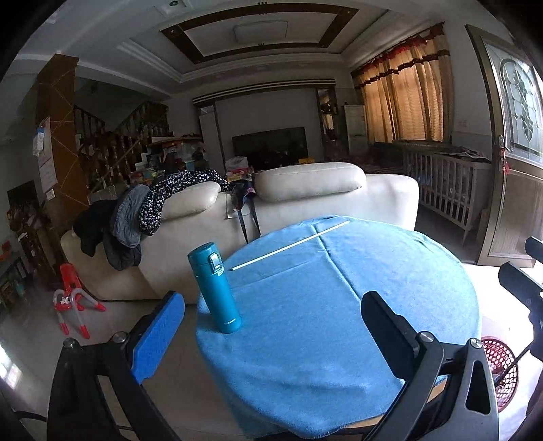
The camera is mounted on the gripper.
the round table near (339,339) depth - 0.39 m
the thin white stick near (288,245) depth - 0.80 m
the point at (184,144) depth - 3.10 m
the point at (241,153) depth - 4.40 m
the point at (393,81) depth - 2.41 m
